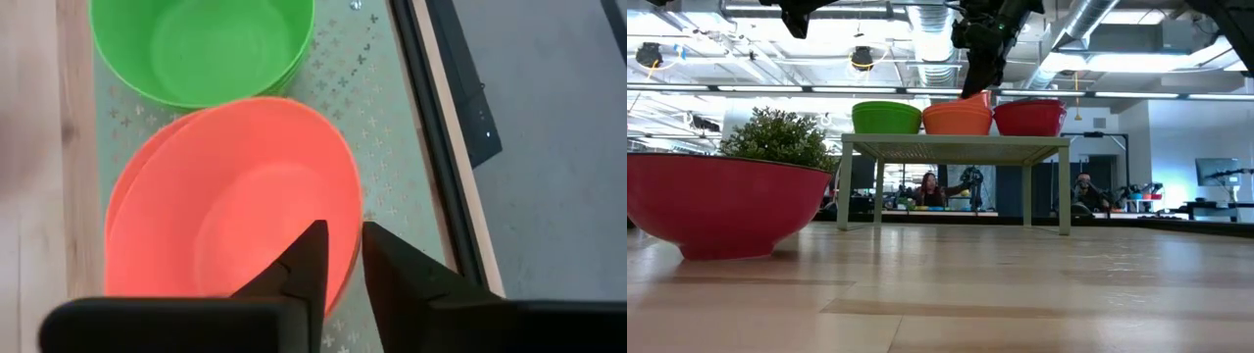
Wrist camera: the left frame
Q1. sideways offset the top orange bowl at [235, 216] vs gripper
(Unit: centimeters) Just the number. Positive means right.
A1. -5.1

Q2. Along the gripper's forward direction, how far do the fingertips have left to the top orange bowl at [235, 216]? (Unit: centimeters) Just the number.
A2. 5.2

